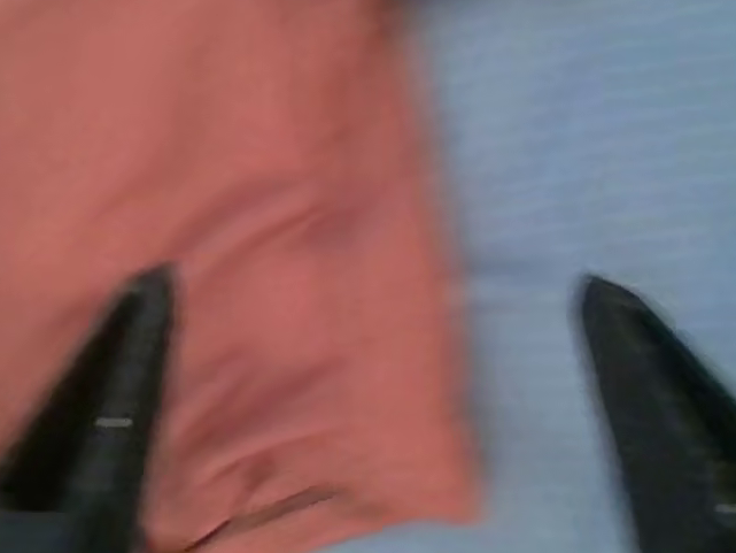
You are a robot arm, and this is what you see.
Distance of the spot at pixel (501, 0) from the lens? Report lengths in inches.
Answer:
The depth is 8.9 inches.
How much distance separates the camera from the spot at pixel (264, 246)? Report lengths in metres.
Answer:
About 0.229 metres.
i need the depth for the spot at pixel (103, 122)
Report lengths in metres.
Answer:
I'd say 0.220 metres.
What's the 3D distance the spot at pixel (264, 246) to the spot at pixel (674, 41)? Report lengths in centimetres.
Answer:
It's about 13.4 centimetres.
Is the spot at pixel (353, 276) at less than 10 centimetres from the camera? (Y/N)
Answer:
N
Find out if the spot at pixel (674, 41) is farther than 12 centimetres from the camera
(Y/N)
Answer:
Y
